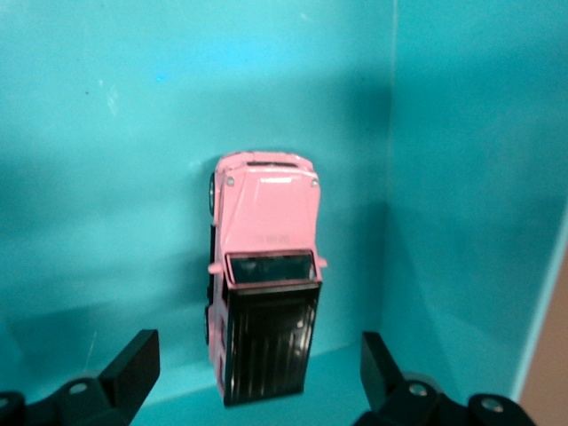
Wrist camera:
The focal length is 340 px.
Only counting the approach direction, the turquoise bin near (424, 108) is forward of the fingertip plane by 0.015 m.
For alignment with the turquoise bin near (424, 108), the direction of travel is right.
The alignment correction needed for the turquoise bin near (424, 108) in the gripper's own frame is 0.078 m right and 0.110 m up.
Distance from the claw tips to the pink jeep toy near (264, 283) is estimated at 0.033 m.
